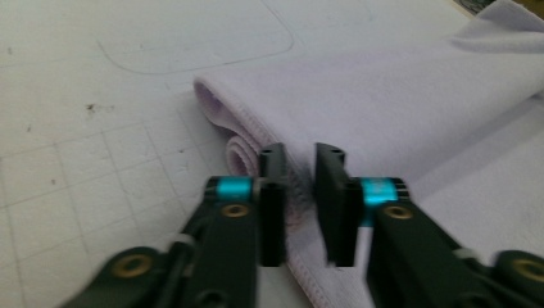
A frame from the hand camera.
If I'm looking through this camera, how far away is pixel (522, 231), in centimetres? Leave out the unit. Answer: 18.2
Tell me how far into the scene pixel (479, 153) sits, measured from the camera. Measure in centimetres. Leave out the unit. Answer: 21.8
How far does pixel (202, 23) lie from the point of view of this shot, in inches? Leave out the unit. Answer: 8.4
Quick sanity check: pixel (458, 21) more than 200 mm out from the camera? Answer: yes
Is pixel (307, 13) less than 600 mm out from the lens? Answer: yes
